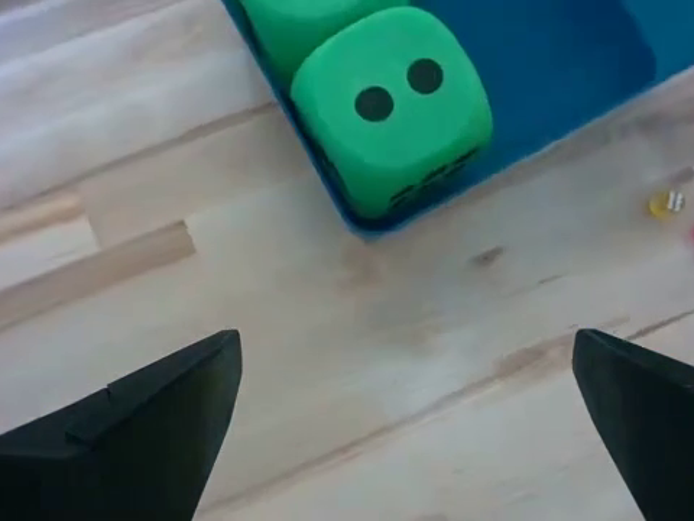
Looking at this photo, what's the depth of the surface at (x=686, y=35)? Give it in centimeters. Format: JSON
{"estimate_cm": 27.7}
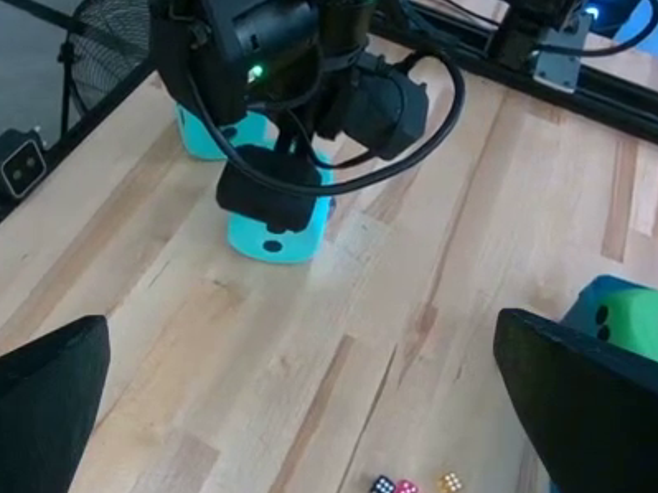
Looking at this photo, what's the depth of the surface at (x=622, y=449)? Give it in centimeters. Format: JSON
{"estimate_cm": 8.1}
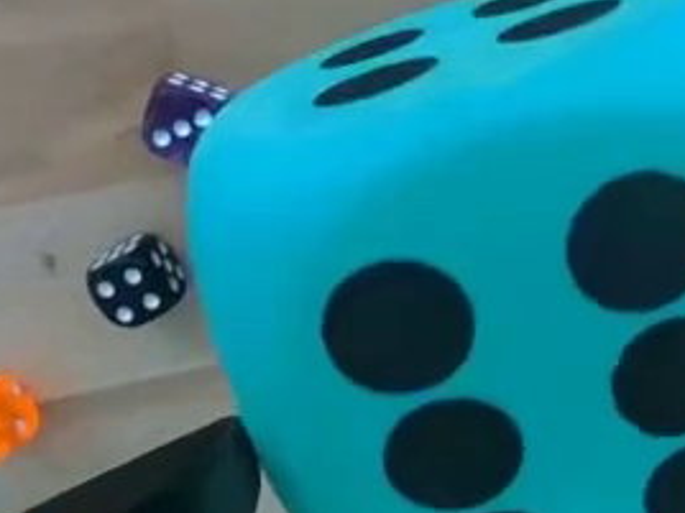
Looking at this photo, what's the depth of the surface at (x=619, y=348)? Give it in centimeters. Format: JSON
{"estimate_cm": 9.9}
